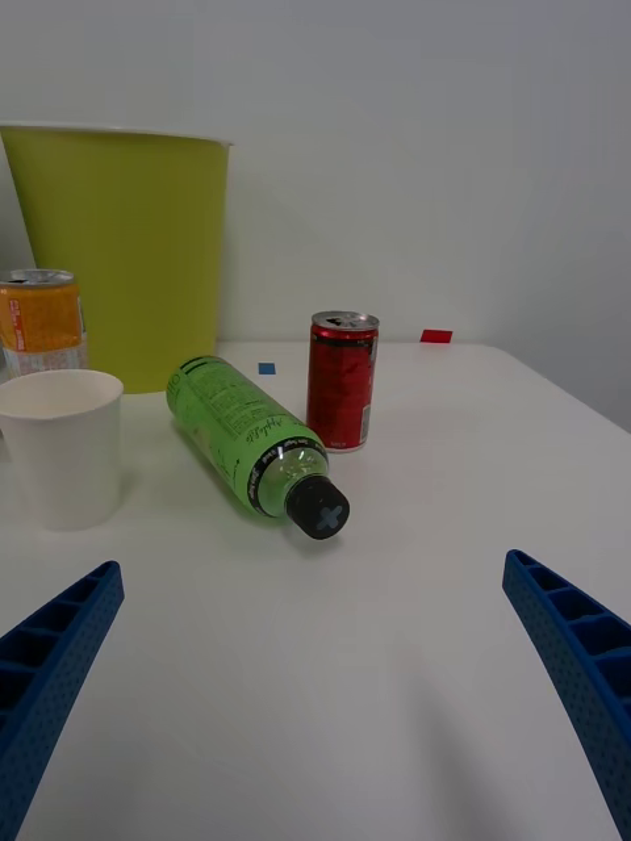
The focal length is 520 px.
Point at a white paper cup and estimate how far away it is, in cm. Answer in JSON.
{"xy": [63, 443], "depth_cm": 27.8}
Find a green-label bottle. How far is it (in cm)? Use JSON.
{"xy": [243, 440], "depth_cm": 31.3}
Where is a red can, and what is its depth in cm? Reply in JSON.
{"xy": [342, 377], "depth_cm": 38.7}
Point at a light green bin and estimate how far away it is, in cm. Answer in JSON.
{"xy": [124, 250], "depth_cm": 43.9}
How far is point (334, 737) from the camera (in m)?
0.207
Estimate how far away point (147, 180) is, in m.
0.416
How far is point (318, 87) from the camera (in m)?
0.558
